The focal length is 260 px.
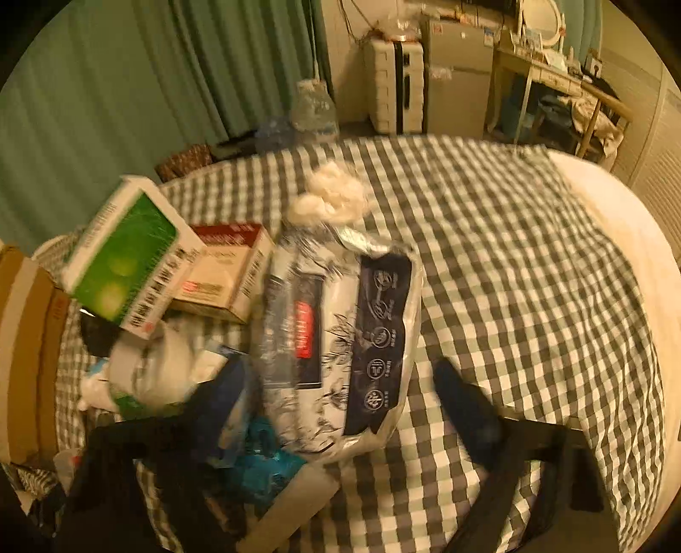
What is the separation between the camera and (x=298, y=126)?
1161 millimetres

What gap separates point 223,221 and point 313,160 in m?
0.116

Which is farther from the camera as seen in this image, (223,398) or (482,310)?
(482,310)

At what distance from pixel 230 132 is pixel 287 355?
6.710 feet

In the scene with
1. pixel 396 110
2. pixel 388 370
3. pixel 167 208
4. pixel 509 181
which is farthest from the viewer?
pixel 396 110

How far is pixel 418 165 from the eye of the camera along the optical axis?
244 mm

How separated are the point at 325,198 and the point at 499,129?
198.4 centimetres

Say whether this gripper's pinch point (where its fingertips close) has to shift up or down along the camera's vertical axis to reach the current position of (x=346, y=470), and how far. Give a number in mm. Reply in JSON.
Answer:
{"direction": "down", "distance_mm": 70}

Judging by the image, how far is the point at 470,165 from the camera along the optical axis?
0.779 feet

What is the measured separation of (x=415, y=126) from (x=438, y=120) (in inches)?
5.72

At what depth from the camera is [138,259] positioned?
0.132 meters

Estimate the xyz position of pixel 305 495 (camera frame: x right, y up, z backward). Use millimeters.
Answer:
(-21, -126, -119)

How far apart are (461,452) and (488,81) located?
1.672m

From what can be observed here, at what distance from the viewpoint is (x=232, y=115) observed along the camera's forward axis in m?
1.478

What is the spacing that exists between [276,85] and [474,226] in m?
1.822

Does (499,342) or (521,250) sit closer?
(499,342)

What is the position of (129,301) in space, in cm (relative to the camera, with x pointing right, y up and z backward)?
(-14.2, -1.1, -13.4)

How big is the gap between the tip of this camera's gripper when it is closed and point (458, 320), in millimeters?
86

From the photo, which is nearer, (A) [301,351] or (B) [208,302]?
(A) [301,351]

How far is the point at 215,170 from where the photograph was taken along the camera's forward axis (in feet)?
0.909

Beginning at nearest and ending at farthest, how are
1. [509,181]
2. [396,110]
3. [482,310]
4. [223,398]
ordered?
[223,398]
[482,310]
[509,181]
[396,110]

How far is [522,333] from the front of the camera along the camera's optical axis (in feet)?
0.506

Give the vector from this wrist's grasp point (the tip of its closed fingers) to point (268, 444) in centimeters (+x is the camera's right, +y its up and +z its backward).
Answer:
(-4.6, -6.3, -0.7)

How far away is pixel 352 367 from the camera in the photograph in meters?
0.098

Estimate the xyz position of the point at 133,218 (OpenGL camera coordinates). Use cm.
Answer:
(-12.6, 4.1, -11.9)

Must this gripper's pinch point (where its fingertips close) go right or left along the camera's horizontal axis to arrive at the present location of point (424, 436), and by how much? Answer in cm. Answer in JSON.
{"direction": "right", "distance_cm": 4.7}

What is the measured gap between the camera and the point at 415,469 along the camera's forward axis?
0.118m
